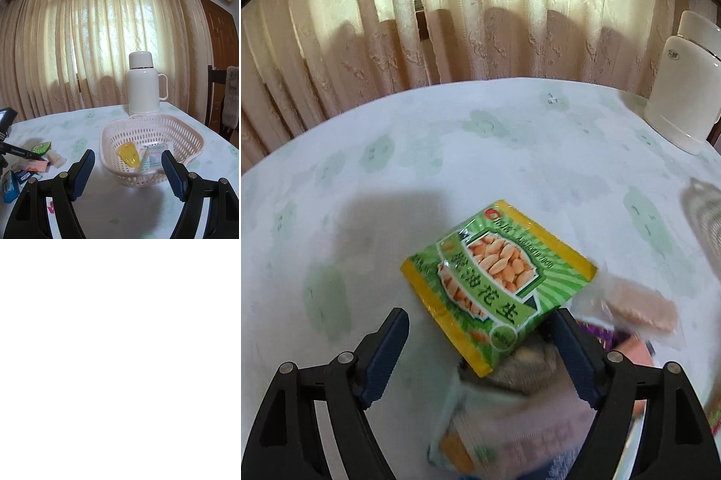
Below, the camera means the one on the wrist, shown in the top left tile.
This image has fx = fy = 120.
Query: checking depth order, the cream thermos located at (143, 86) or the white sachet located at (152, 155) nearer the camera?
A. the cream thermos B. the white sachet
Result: B. the white sachet
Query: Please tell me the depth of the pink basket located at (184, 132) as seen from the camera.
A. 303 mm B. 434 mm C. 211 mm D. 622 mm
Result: C. 211 mm
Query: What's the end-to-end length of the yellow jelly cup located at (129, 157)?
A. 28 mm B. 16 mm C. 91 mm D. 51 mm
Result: D. 51 mm
